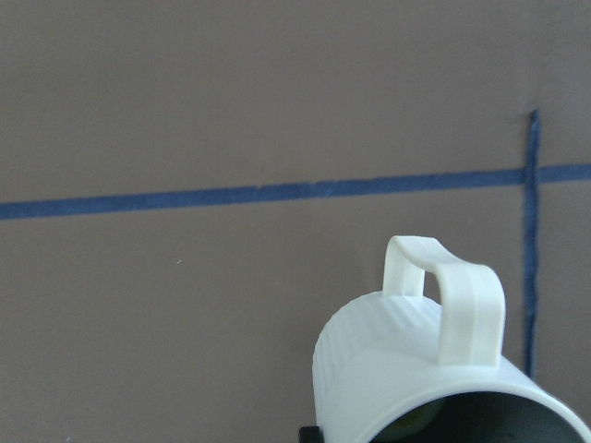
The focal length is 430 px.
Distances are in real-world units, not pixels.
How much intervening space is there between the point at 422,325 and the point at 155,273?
16.5 cm

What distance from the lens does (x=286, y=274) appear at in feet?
0.874

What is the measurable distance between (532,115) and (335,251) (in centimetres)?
14.6

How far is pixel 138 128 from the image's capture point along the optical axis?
0.259 meters

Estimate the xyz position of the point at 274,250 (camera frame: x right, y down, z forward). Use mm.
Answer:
(-13, 16, 265)

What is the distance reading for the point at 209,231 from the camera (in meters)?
0.264

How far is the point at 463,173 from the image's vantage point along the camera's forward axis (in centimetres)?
26.4

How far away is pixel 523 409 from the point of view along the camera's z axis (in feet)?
0.533

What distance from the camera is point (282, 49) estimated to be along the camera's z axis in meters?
0.258

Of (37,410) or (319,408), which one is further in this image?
(37,410)

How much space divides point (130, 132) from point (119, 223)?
0.183 feet

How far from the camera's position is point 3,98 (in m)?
0.256

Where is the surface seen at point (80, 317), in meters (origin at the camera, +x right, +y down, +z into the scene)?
(-0.133, 0.058, 0.265)

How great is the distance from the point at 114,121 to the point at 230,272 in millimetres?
115

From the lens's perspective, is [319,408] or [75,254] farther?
[75,254]

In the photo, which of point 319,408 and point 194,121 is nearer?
point 319,408

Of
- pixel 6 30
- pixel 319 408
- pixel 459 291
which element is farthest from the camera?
pixel 6 30

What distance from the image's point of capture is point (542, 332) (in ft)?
0.888

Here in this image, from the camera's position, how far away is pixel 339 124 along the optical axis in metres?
0.262

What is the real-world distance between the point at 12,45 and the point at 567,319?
0.380 meters

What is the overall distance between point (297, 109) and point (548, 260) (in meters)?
0.182

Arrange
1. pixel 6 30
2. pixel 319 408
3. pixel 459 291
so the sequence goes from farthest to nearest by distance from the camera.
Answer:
pixel 6 30 > pixel 319 408 > pixel 459 291

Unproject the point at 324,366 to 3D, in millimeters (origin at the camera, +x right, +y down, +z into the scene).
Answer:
(12, 60, 181)
